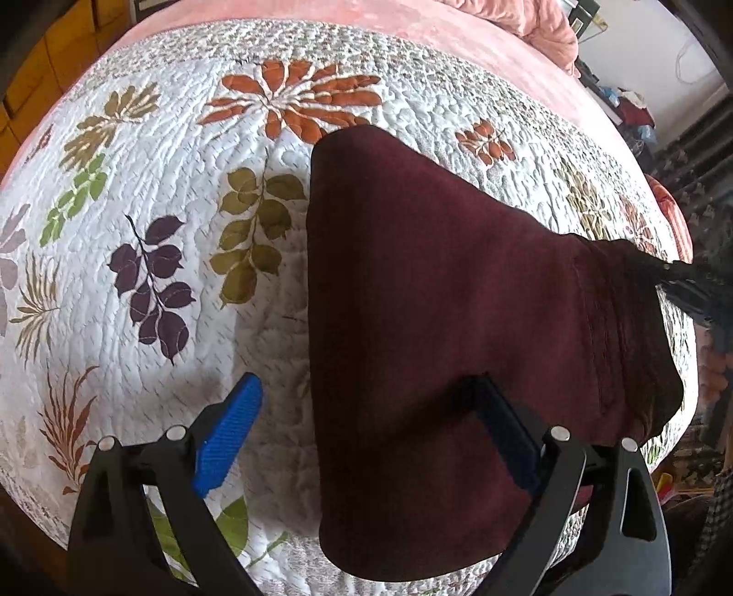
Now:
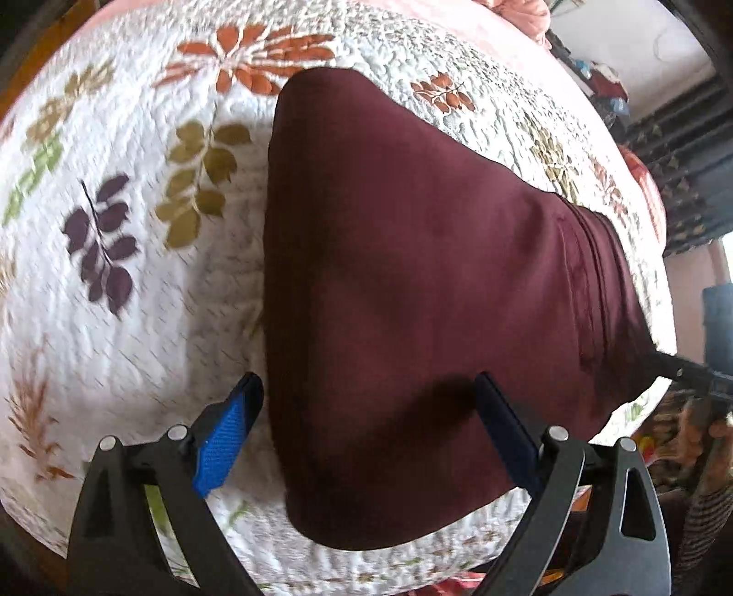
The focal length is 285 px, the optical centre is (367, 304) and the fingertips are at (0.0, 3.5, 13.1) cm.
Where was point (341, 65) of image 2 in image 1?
[387, 113]
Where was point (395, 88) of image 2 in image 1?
[440, 139]
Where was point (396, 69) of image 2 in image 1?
[440, 117]
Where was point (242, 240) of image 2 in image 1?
[297, 299]
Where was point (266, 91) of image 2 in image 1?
[316, 140]
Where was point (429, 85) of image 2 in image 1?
[472, 135]
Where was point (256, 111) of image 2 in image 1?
[308, 162]
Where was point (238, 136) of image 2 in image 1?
[292, 189]
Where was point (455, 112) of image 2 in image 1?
[497, 163]
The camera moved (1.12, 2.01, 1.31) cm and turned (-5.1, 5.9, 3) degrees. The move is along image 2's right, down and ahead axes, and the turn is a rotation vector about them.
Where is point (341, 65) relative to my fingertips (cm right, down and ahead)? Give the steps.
In image 1: (387, 113)
Lens distortion: too large to triangulate
Estimated depth ≈ 18.0 cm
Right of the camera ≈ -2.2 cm
Down from the camera ≈ -20.5 cm
From the fingertips = (right, down, depth) - fingertips = (-2.2, -20.5, 18.0) - (0.0, 3.5, 13.1) = (-2.2, -24.0, 4.9) cm
Is that point where the fingertips would close? no
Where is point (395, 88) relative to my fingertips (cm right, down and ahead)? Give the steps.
In image 1: (440, 139)
Lens distortion: too large to triangulate
Estimated depth ≈ 19.3 cm
Right of the camera ≈ 2.4 cm
Down from the camera ≈ -18.6 cm
From the fingertips = (right, down, depth) - fingertips = (2.4, -18.6, 19.3) - (0.0, 3.5, 13.1) = (2.4, -22.1, 6.2) cm
Is that point where the fingertips would close? no
